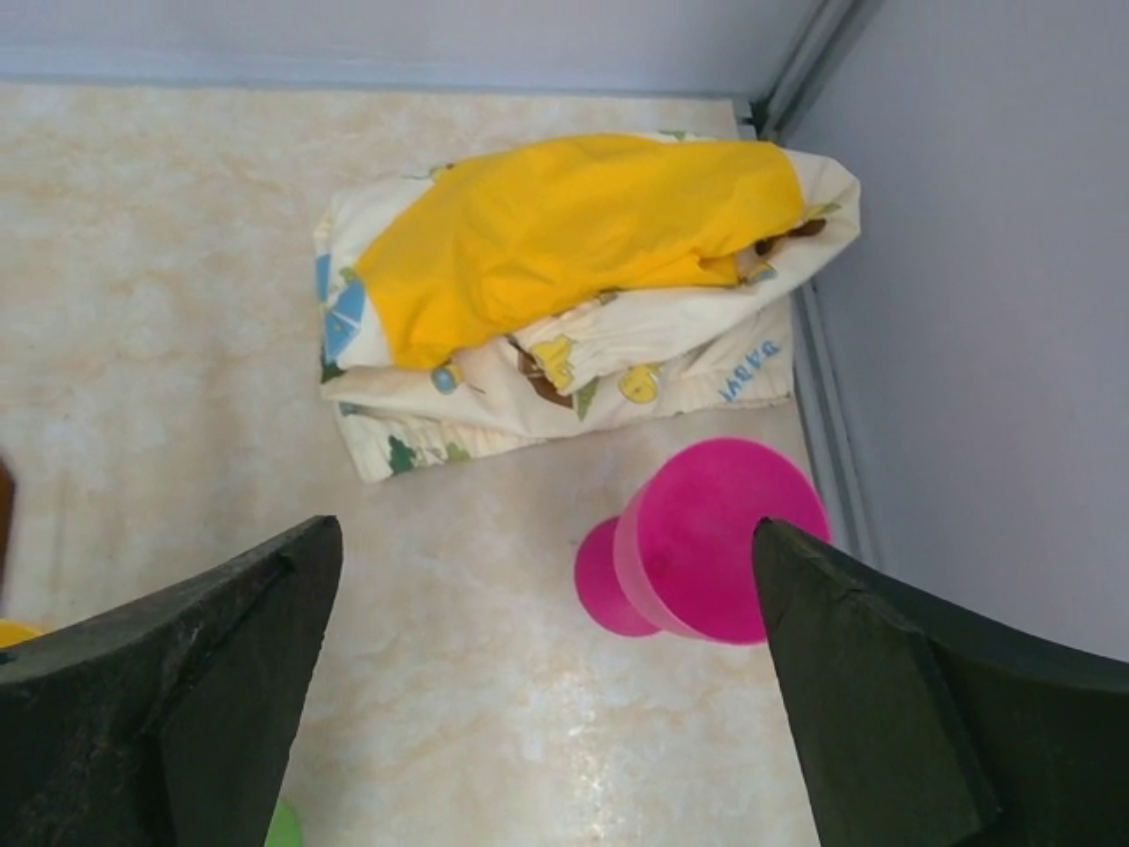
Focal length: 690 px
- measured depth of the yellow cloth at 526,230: 44 centimeters
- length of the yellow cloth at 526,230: 27 centimeters
